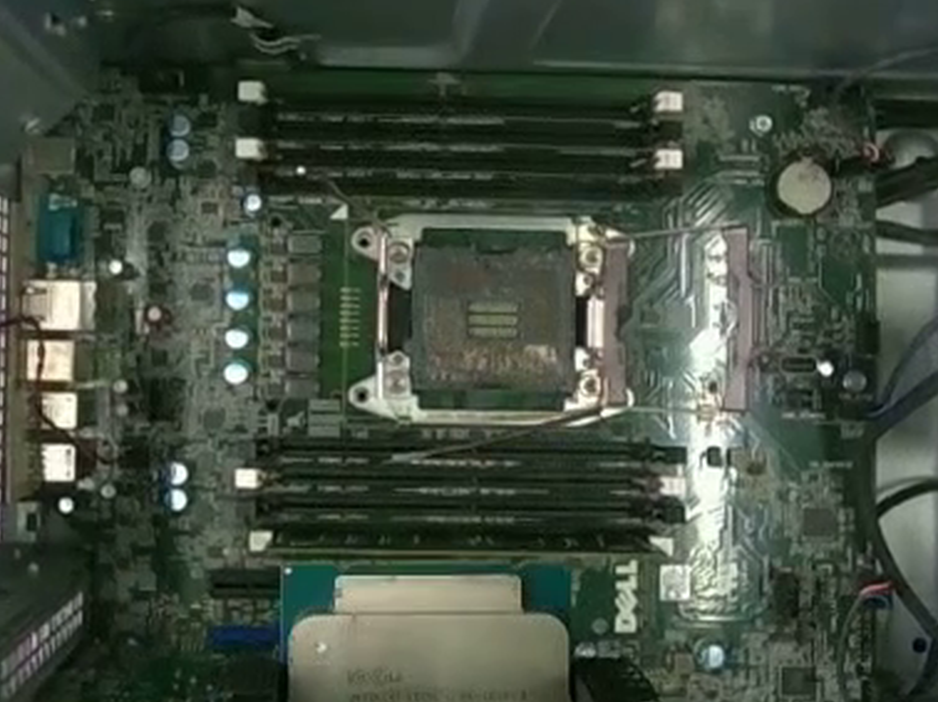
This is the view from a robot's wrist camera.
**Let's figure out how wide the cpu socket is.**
Approx. 8.5 cm

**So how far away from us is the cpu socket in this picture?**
Approx. 35.7 cm

